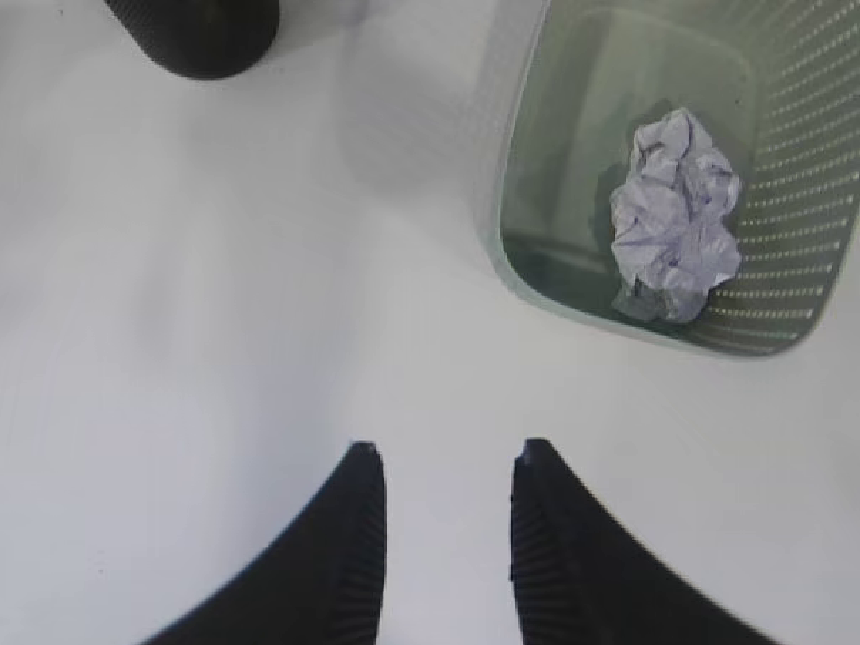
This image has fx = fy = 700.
Query: Verify: TCP axis passes within 4.3 cm of the basket at [536, 271].
Result: nope
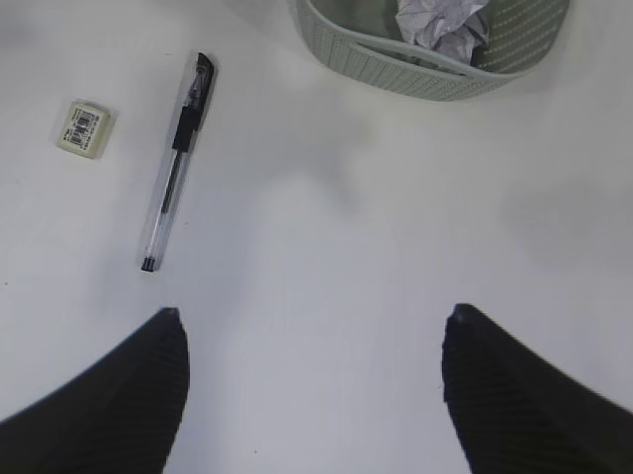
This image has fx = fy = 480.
Query: Verify: TCP axis passes within 4 cm of the green basket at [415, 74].
Result: nope
